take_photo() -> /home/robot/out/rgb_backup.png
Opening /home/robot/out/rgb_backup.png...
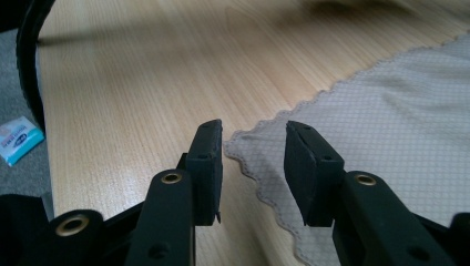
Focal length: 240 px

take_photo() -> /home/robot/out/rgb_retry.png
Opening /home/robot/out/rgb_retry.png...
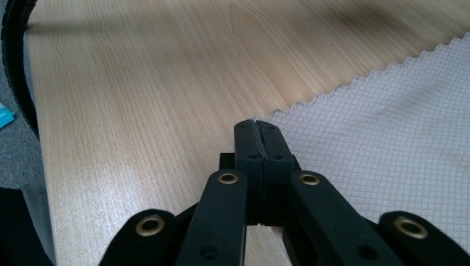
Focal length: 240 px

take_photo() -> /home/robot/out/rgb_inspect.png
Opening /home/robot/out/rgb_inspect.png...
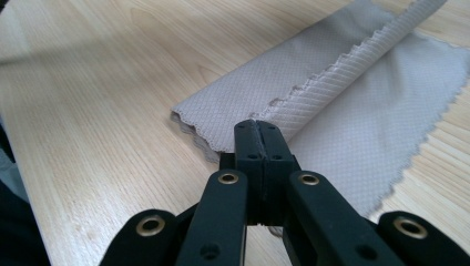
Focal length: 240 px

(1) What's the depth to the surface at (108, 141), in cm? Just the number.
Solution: 15.7
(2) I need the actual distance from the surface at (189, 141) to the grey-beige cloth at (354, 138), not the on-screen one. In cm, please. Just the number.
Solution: 11.1
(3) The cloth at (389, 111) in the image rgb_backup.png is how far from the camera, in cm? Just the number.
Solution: 13.7
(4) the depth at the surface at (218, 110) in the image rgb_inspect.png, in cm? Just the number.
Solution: 17.4
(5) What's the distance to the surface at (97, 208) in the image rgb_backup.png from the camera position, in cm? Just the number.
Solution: 11.0
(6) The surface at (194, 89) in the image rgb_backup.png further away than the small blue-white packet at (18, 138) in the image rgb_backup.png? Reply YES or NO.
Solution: NO.
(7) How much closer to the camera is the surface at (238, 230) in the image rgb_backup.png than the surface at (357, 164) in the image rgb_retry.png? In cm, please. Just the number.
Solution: 2.4
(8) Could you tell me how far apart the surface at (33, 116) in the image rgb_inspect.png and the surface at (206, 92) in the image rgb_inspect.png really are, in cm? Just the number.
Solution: 12.3
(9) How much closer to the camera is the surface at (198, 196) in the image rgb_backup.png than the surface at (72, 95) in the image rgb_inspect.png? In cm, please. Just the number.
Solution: 10.9
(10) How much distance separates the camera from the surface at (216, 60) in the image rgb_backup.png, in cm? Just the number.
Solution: 15.9
